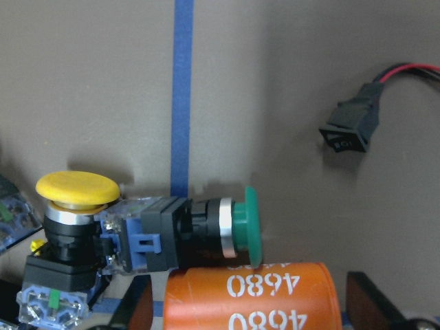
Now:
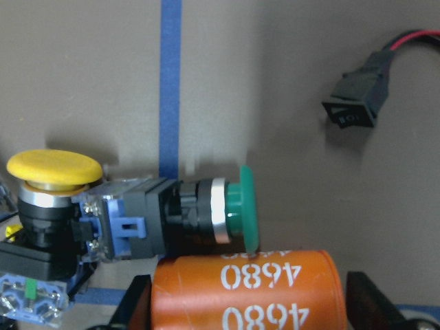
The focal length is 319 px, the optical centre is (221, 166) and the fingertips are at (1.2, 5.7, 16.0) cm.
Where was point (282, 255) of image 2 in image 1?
[282, 266]
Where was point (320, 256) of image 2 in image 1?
[317, 268]
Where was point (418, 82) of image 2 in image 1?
[407, 110]
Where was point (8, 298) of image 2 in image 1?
[33, 307]
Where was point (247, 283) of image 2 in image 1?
[251, 291]
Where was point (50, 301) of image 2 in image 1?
[71, 310]
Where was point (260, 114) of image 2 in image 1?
[263, 138]
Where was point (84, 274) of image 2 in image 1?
[101, 285]
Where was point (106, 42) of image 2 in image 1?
[124, 73]
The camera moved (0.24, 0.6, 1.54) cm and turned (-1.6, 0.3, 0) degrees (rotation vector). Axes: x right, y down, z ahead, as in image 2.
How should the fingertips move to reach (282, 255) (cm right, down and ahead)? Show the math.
Same point in image 1: (282, 266)
Lens distortion: small
Without the rotation = (282, 266) rotated by (1.6, -0.3, 0) degrees = (280, 256)
Shift in x = 280 - 282 = -2 px, too small to triangulate
Estimated depth: about 14.5 cm
Right of the camera = (x - centre x) * depth / focal length = (282 - 221) * 14.5 / 319 = 2.8 cm
Down from the camera = (y - centre y) * depth / focal length = (255 - 166) * 14.5 / 319 = 4.0 cm
From the fingertips = (right, down, depth) - fingertips = (2.8, 4.0, 14.5) - (1.2, 5.7, 16.0) = (1.6, -1.7, -1.5) cm
Between the fingers? no
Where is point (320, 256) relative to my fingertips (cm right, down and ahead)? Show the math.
Same point in image 1: (317, 268)
Lens distortion: small
Without the rotation = (317, 268) rotated by (1.6, -0.3, 0) degrees = (314, 258)
Shift in x = 314 - 320 = -6 px, too small to triangulate
Estimated depth: about 14.3 cm
Right of the camera = (x - centre x) * depth / focal length = (320 - 221) * 14.3 / 319 = 4.4 cm
Down from the camera = (y - centre y) * depth / focal length = (256 - 166) * 14.3 / 319 = 4.0 cm
From the fingertips = (right, down, depth) - fingertips = (4.4, 4.0, 14.3) - (1.2, 5.7, 16.0) = (3.2, -1.7, -1.7) cm
Between the fingers? maybe
